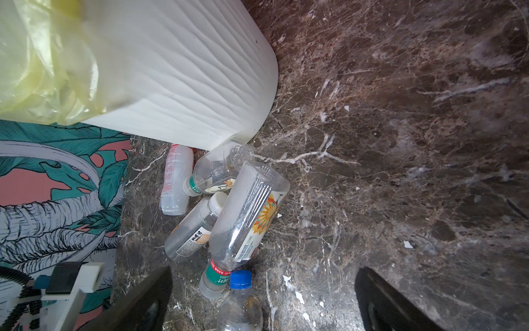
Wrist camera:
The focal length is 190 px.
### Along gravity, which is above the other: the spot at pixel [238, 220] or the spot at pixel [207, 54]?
The spot at pixel [207, 54]

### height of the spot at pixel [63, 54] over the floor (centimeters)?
Approximately 23.5 cm

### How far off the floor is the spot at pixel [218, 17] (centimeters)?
Approximately 13.7 cm

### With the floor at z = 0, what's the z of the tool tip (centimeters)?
Approximately 16.1 cm

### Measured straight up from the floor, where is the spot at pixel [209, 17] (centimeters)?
Approximately 14.7 cm

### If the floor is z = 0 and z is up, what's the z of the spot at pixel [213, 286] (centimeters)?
Approximately 4.2 cm

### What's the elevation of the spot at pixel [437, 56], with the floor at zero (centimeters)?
Approximately 0.0 cm

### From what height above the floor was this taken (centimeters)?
Approximately 24.4 cm

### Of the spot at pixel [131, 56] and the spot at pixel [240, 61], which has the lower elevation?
The spot at pixel [240, 61]

